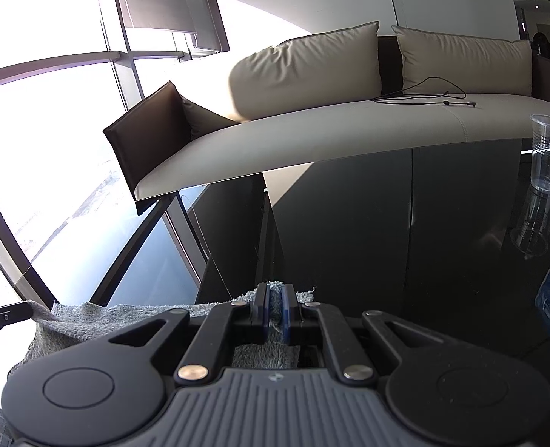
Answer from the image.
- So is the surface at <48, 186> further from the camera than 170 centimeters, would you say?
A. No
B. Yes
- A
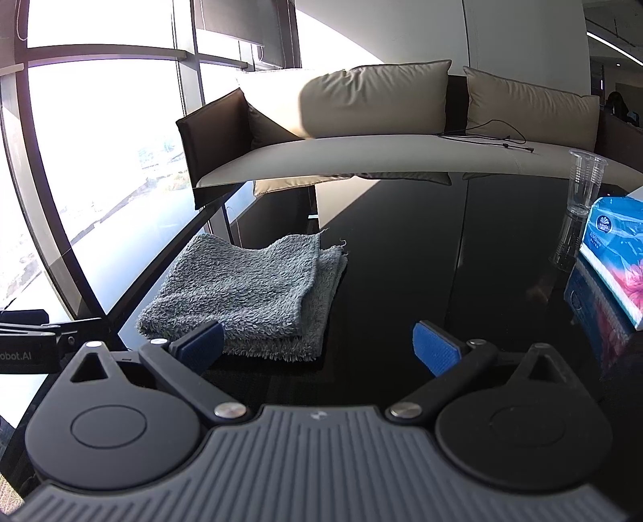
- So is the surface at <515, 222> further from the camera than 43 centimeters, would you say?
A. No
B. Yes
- A
